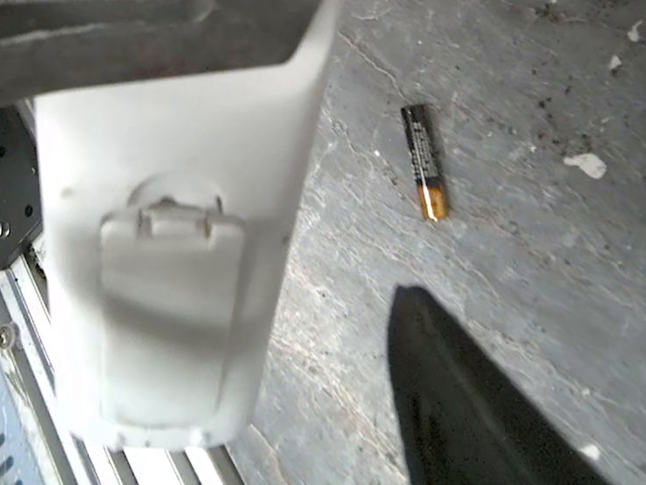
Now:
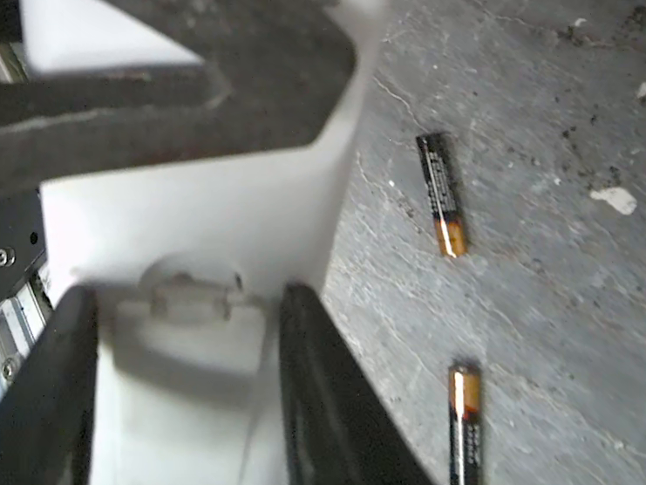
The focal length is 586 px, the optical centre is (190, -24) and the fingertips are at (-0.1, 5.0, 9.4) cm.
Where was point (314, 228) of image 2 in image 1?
[288, 153]
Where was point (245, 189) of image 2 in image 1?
[226, 113]
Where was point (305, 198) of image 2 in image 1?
[281, 122]
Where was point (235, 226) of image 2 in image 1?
[217, 149]
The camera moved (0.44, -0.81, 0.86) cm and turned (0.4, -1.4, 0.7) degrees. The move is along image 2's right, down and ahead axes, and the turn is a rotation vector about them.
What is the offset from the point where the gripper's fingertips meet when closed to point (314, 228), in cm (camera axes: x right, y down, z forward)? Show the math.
Match in image 1: (288, 153)
Lens distortion: small
Corrected for the turn = (288, 153) rotated by (-0.4, 1.4, -0.7) degrees = (305, 157)
Shift in y = 157 − 228 = -71 px
Pixels from centre = 157 − (-24) = 181 px
Depth = (focal length × move down − pixels from centre × move ahead) ÷ shift = (586 × (-0.81) − 181 × 0.86) ÷ (-71) = (-474.66 − 155.66) ÷ (-71) = -630.32 ÷ (-71) = 8.9 cm
Right of the camera ≈ 1.9 cm
Down from the camera ≈ 3.6 cm
From the fingertips = (right, down, depth) − fingertips = (1.9, 3.6, 8.9) − (-0.1, 5.0, 9.4) = (2.0, -1.4, -0.5) cm
Between the fingers? maybe
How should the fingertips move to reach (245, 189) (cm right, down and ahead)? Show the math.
Match in image 1: (226, 113)
Lens distortion: small
Corrected for the turn = (226, 113) rotated by (-0.4, 1.4, -0.7) degrees = (242, 117)
Shift in y = 117 − 189 = -72 px
Pixels from centre = 117 − (-24) = 141 px
Depth = (focal length × move down − pixels from centre × move ahead) ÷ shift = (586 × (-0.81) − 141 × 0.86) ÷ (-72) = (-474.66 − 121.26) ÷ (-72) = -595.92 ÷ (-72) = 8.3 cm
Right of the camera ≈ 0.8 cm
Down from the camera ≈ 2.8 cm
From the fingertips = (right, down, depth) − fingertips = (0.8, 2.8, 8.3) − (-0.1, 5.0, 9.4) = (0.9, -2.2, -1.1) cm
Between the fingers? no
